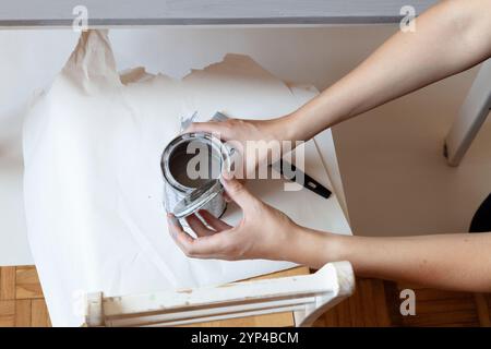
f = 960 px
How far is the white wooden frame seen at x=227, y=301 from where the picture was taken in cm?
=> 129
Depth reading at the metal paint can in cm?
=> 153
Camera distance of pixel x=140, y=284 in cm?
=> 160
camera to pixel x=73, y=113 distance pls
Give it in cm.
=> 169
